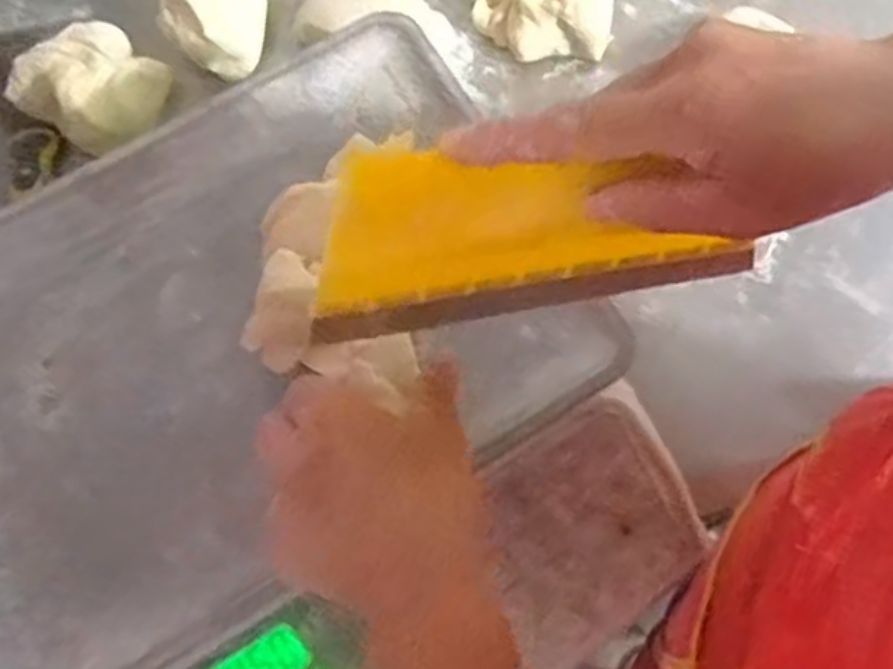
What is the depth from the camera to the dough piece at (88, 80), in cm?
59.0
